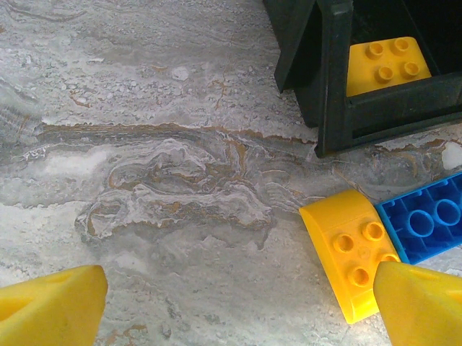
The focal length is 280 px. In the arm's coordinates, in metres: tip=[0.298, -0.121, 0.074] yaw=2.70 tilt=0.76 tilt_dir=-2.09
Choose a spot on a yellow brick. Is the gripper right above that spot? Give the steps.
Yellow brick: at (386, 65)
Going straight down, the gripper lands at: (230, 273)
Offset right in the picture ≈ 0.089 m
Offset up in the picture ≈ 0.113 m
Picture right, in the arm's axes = (cos(yaw), sin(yaw)) = (cos(2.70), sin(2.70)) = (-0.904, 0.427)
Picture up, in the arm's axes = (-sin(yaw), cos(yaw)) = (-0.427, -0.904)
Move = offset right × picture right + offset up × picture up = 0.089 × (-0.904, 0.427) + 0.113 × (-0.427, -0.904) = (-0.129, -0.064) m
Target = tip + move = (0.298, -0.121) + (-0.129, -0.064) = (0.169, -0.185) m
Distance to move = √((-0.129)² + (-0.064)²) = 0.144 m
Lined up (within 0.02 m)? 0.144 ≥ 0.02, so no
